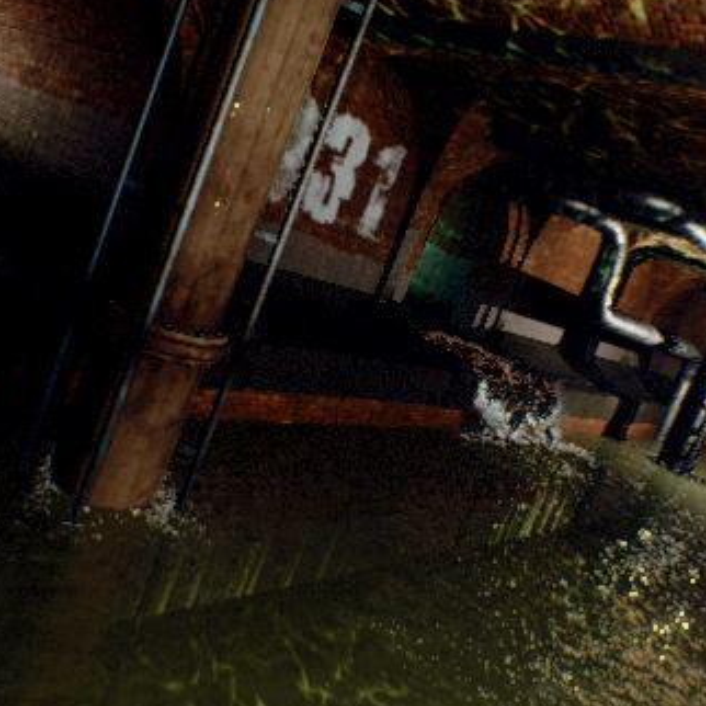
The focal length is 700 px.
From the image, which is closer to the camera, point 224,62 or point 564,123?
point 224,62

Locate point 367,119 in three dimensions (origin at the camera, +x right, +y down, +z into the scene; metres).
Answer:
(0.25, -4.24, 12.35)

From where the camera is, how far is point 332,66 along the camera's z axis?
1130 centimetres

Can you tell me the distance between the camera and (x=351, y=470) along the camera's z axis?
40.5ft

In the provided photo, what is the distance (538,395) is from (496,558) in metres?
4.40

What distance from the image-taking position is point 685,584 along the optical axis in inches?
934

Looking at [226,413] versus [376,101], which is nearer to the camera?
[226,413]

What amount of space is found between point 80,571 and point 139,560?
332cm

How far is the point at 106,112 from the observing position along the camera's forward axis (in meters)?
12.3

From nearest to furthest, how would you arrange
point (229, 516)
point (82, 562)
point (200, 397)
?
point (82, 562), point (200, 397), point (229, 516)

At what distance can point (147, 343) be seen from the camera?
228 inches

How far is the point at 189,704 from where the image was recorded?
31.9ft

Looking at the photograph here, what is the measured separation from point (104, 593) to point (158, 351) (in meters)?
2.44

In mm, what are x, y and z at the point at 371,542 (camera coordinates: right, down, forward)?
(347, 3580, 13829)

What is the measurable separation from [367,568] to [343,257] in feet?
20.0

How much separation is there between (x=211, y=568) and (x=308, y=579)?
8.29 ft

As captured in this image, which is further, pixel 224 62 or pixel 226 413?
pixel 226 413

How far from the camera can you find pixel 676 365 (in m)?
29.4

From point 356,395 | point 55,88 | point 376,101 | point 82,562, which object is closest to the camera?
point 82,562

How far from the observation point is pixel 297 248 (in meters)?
12.4

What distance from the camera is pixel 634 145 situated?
10645 mm

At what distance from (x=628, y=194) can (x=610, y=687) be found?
1032cm

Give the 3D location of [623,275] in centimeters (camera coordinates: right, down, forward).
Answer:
(897, -268, 2335)
